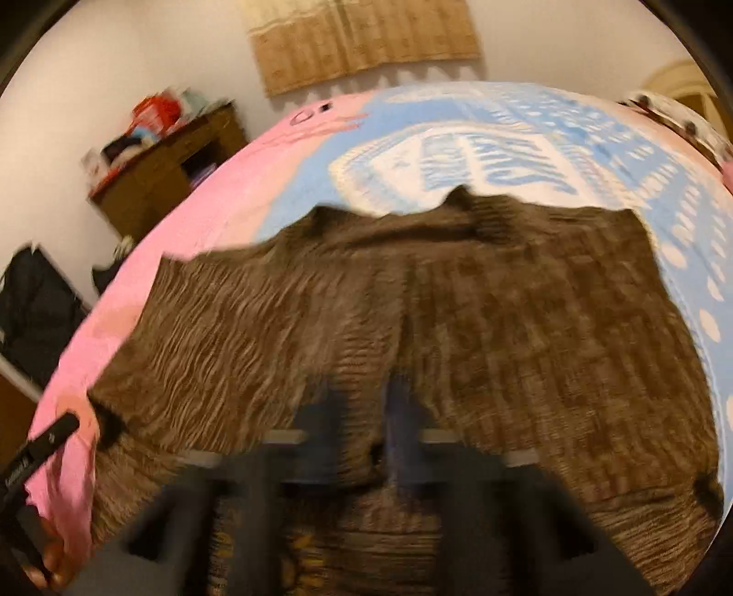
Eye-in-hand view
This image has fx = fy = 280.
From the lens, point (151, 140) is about 1141 mm away.
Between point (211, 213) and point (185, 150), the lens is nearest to point (211, 213).
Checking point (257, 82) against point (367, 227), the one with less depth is point (367, 227).
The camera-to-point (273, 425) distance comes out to 113 mm.
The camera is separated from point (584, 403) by 82 mm.
